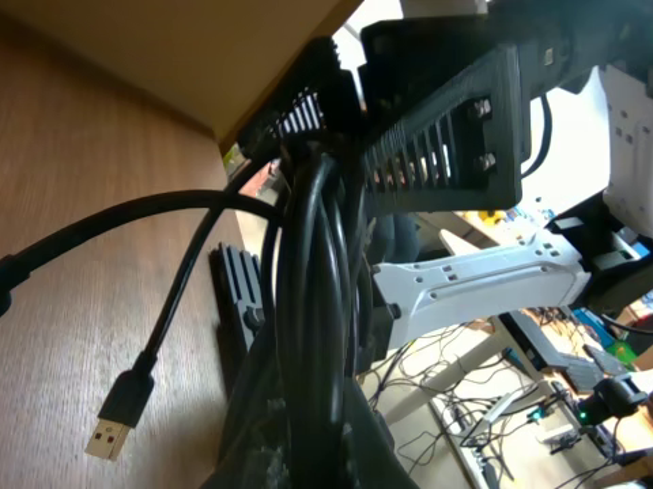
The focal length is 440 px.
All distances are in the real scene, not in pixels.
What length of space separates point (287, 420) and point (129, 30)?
76.9cm

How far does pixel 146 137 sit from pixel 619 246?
609 millimetres

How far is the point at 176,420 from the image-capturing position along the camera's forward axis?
368 mm

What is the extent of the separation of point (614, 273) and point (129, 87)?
0.720 meters

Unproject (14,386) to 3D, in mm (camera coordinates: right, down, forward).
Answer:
(-214, 97, 298)

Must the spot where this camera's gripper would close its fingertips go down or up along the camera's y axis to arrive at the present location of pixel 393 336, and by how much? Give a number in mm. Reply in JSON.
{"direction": "down", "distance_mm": 43}

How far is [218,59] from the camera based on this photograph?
2.460ft

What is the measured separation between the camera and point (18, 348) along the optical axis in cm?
31.6

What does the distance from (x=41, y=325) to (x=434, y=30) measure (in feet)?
1.134

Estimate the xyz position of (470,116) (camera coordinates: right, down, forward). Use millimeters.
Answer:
(52, -47, 161)

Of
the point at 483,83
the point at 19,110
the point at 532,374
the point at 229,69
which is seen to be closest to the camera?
the point at 483,83

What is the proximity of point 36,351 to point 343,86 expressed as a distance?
29.3cm

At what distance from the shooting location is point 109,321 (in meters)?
0.387

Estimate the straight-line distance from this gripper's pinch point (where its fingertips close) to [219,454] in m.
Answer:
0.322

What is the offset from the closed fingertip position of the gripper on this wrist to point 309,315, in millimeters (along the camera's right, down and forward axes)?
(-1, -20, -11)

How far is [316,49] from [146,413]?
30.3cm

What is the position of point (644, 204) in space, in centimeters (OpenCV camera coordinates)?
(26.4, -3.3, 36.7)

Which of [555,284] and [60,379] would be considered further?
[555,284]

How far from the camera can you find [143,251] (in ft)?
1.565

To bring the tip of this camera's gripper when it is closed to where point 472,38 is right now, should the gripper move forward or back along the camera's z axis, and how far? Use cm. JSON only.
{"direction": "forward", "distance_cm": 5.9}

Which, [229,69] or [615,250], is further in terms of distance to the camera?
[229,69]

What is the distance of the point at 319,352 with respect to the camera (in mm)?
83

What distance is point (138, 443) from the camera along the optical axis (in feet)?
1.087

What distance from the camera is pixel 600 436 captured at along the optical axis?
1150mm

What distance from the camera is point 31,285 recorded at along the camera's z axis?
358mm

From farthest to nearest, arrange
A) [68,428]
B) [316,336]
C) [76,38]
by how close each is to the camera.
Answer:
[76,38] → [68,428] → [316,336]

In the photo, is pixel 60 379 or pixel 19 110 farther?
pixel 19 110
